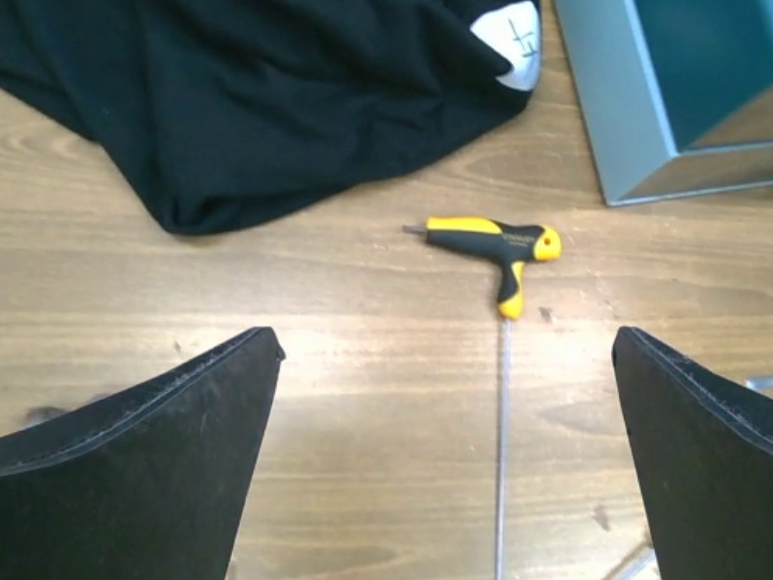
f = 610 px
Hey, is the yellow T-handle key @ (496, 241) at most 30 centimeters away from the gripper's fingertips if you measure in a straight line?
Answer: Yes
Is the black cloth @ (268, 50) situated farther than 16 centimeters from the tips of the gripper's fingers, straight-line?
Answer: Yes
